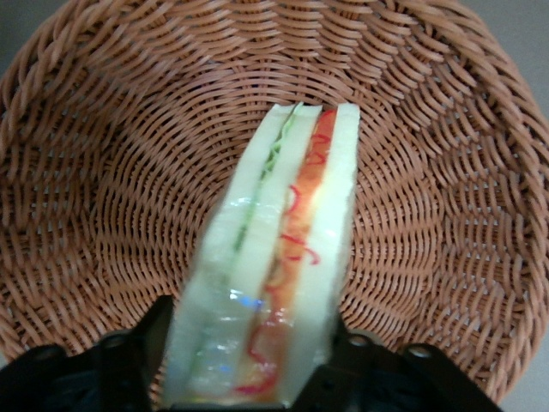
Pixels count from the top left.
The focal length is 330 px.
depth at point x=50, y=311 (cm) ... 19.0
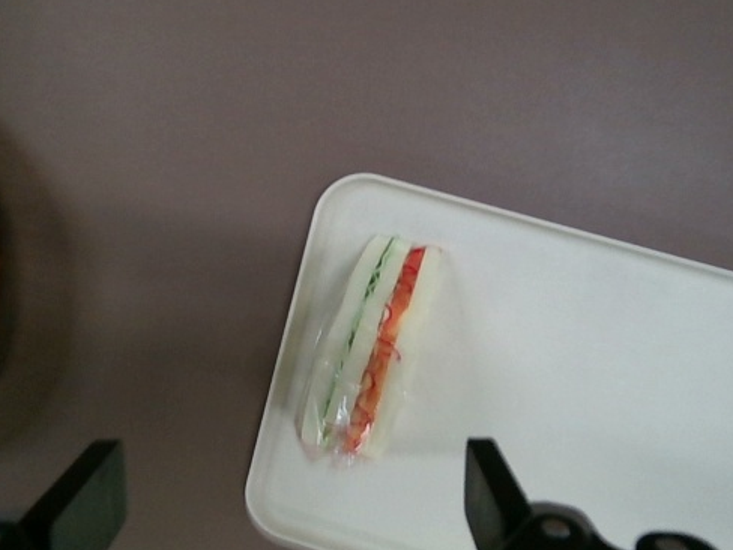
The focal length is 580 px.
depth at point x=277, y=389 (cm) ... 42.2
